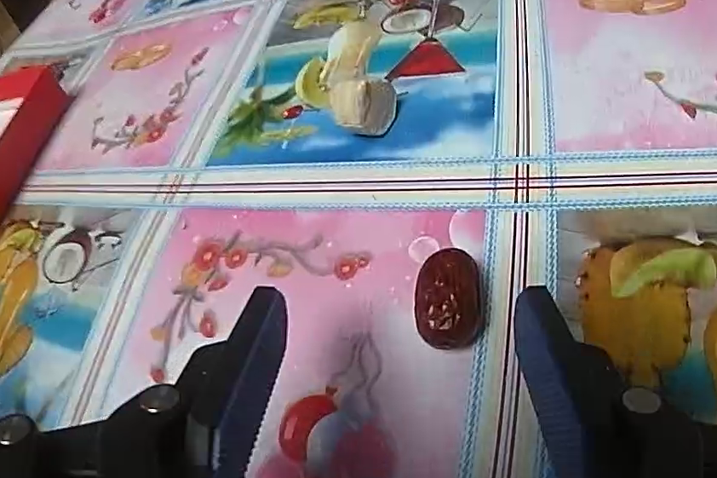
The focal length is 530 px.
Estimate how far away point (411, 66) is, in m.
0.229
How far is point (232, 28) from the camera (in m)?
0.293
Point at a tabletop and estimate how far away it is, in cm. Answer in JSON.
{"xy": [659, 83], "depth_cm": 18.9}
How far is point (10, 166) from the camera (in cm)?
24.4
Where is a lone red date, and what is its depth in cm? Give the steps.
Location: (447, 299)
Edges: (449, 247), (449, 350)
Size in the image = 350 − 247 = 103 px
Actual size ≈ 2.9 cm
Depth = focal length × actual size ÷ size in the image = 530 × 2.9 ÷ 103 = 14.9 cm
